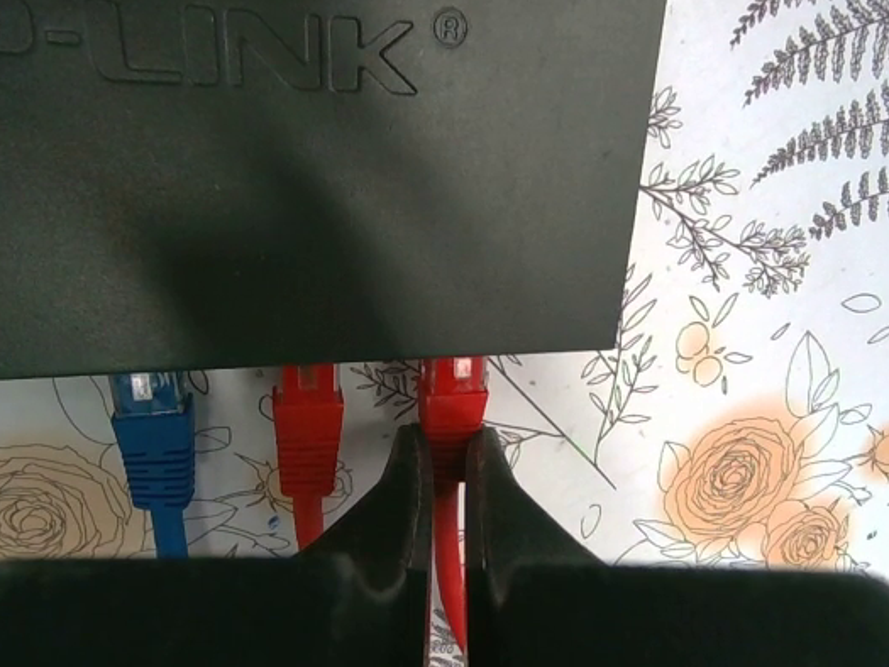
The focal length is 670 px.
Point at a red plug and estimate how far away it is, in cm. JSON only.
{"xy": [310, 395], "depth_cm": 12.9}
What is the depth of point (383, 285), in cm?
10.9
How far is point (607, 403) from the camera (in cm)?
16.4
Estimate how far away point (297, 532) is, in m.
0.143
